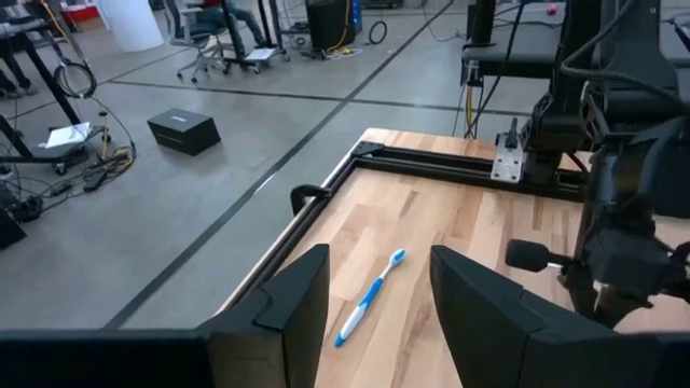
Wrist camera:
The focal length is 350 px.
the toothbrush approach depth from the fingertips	381 mm
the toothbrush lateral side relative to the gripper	right
